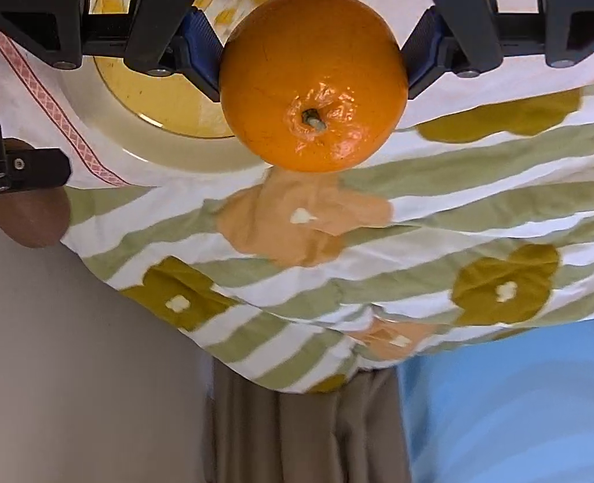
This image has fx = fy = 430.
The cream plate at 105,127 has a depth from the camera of 29.6 cm.
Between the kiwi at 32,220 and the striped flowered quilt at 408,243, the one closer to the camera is the kiwi.
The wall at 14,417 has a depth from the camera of 70.7 cm.
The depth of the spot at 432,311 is 84.1 cm.
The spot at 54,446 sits 77.6 cm from the camera.
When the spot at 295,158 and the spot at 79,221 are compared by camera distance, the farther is the spot at 79,221.
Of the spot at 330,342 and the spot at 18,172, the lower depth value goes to the spot at 18,172.
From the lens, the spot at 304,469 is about 109.7 cm away.
